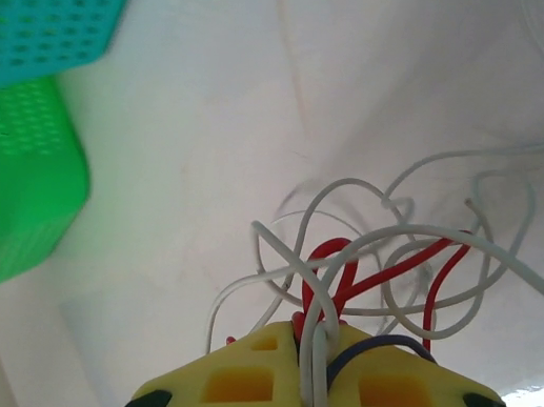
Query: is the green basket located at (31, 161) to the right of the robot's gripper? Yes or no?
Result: No
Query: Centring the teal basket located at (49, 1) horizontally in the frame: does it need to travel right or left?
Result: right
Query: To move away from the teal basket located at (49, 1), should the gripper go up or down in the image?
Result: down
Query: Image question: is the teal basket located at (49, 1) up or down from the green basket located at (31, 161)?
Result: up
